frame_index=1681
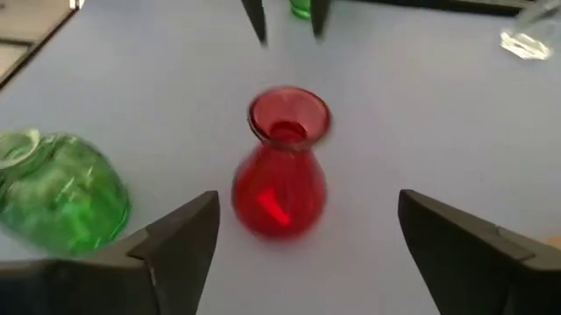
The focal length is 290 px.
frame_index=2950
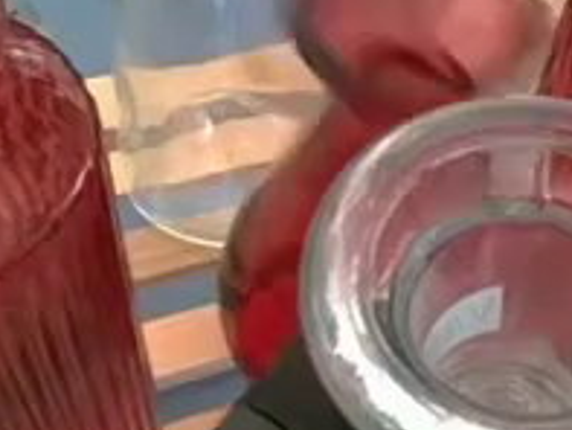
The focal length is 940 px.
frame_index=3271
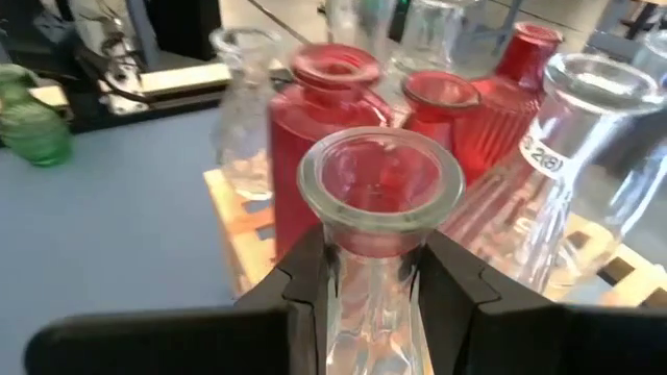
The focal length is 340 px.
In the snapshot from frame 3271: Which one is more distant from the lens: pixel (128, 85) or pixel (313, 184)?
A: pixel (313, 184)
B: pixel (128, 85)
B: pixel (128, 85)
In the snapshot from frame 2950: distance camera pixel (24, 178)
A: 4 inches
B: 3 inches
A: 4 inches
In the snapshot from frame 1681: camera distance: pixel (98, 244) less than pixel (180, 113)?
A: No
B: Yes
B: Yes
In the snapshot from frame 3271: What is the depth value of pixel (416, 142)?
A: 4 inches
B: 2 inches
A: 4 inches
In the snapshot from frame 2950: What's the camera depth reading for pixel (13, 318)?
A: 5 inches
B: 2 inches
A: 5 inches
